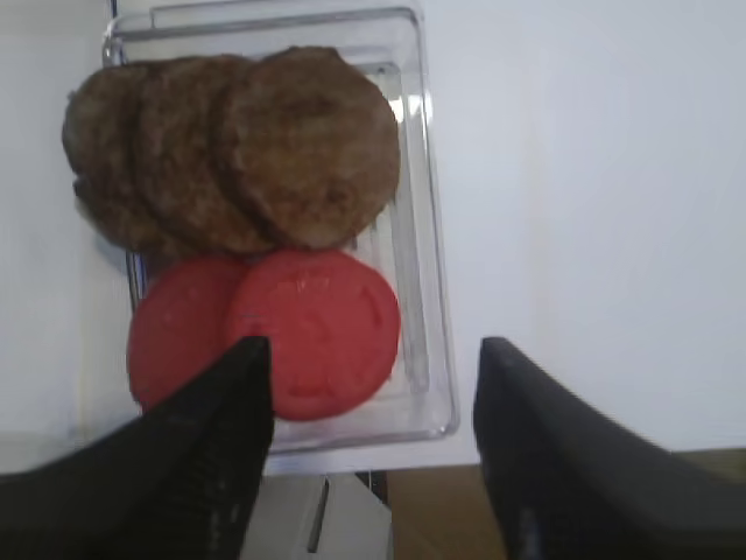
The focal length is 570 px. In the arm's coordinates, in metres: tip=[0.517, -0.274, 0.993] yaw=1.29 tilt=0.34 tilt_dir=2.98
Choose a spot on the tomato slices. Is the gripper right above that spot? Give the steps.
Tomato slices: pixel (312, 329)
Spot straight below the gripper: (385, 301)
Gap right in the image ≈ -0.033 m
Gap up in the image ≈ -0.012 m
Image right, in the arm's axes = (cos(yaw), sin(yaw)) = (cos(1.29), sin(1.29)) = (0.277, 0.961)
Image up, in the arm's axes = (-sin(yaw), cos(yaw)) = (-0.961, 0.277)
Move = gap right · image right + gap up · image up = -0.033 · (0.277, 0.961) + (-0.012) · (-0.961, 0.277) = (0.002, -0.035) m
New position = tip + move = (0.517, -0.274) + (0.002, -0.035) = (0.519, -0.309) m
Length of the move = √(0.002² + (-0.035)²) = 0.035 m
Lined up (within 0.02 m)? 0.035 ≥ 0.02, so no
